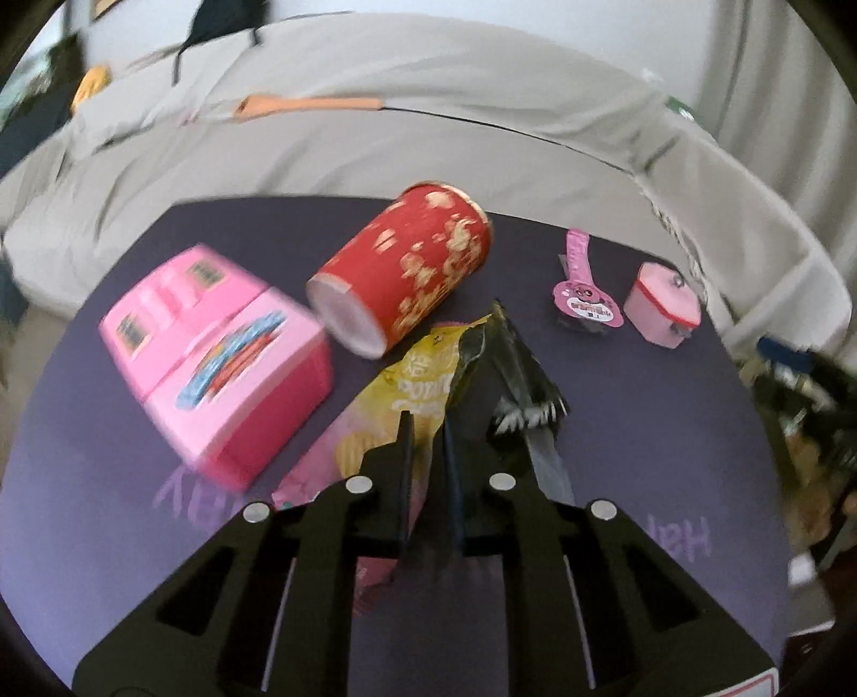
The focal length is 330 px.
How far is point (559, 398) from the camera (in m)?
0.14
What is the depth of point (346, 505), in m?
0.07
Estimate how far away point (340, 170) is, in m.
0.38
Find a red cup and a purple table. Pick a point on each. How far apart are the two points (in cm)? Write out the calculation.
Red cup: at (407, 268), depth ≈ 14.1 cm
Purple table: at (643, 482), depth ≈ 13.7 cm
Difference in the image plane ≈ 16.5 cm
Depth difference = 14.1 - 13.7 = 0.4 cm
Total distance = sqrt(difference in the image plane^2 + depth difference^2) = sqrt(16.5^2 + 0.4^2) = 16.5 cm
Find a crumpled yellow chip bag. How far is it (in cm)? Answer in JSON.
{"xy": [407, 386], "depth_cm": 13.9}
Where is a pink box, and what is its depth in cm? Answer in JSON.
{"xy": [214, 354], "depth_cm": 10.4}
